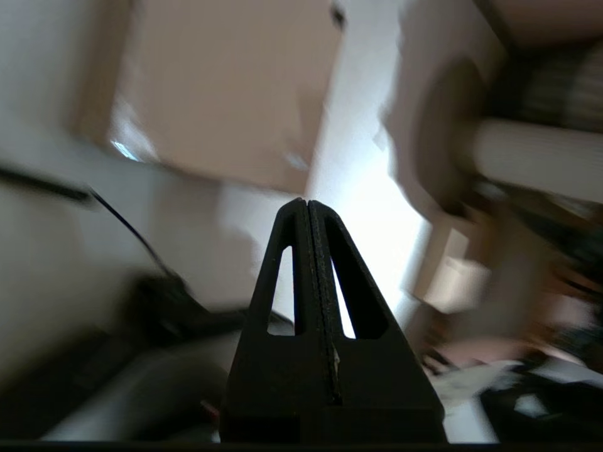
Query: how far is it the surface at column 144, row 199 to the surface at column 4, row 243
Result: 0.21 m
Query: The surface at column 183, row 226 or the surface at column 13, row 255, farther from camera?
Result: the surface at column 183, row 226
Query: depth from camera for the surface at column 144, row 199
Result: 0.65 m
